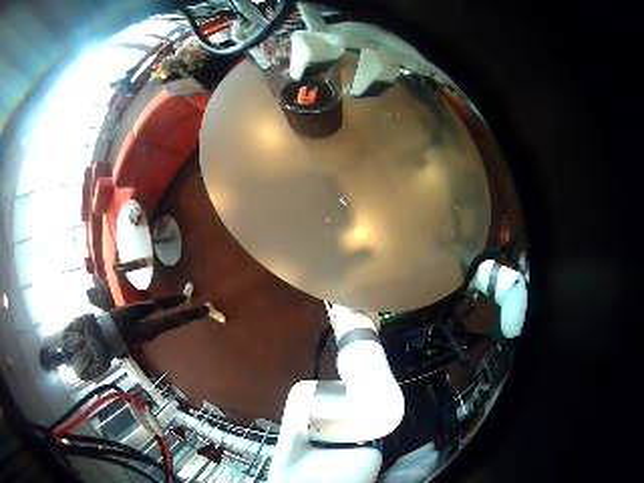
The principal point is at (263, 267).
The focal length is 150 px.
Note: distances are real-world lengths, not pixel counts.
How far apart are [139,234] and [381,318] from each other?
1575 mm

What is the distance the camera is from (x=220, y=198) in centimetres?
35.3

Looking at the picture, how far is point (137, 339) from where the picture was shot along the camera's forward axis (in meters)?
0.826

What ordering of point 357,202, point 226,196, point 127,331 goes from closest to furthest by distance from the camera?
point 357,202 < point 226,196 < point 127,331

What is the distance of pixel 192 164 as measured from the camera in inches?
47.09

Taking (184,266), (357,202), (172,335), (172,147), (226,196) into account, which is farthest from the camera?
(172,335)

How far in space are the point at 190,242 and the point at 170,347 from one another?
1.971m

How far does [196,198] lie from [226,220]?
1163mm

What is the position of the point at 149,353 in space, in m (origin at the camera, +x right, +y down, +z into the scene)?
(-2.644, 2.031, 2.767)

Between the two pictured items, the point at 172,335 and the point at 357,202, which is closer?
the point at 357,202

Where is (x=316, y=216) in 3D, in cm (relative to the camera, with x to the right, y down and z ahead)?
(11.2, -10.5, 28.2)

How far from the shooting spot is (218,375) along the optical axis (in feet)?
5.809

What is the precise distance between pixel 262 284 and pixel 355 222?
0.982 metres

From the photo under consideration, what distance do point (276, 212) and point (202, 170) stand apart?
0.251 metres

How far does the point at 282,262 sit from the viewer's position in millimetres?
332

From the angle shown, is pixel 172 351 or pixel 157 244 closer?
pixel 157 244

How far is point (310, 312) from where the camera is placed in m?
1.097

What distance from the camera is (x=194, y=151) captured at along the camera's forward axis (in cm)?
115.1

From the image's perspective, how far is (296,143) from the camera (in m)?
0.256

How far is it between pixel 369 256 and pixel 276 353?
4.326 feet

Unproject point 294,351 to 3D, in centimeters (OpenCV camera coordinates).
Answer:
(30.0, 73.4, 121.1)

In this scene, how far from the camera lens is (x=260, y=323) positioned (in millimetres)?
1285

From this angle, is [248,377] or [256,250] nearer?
[256,250]
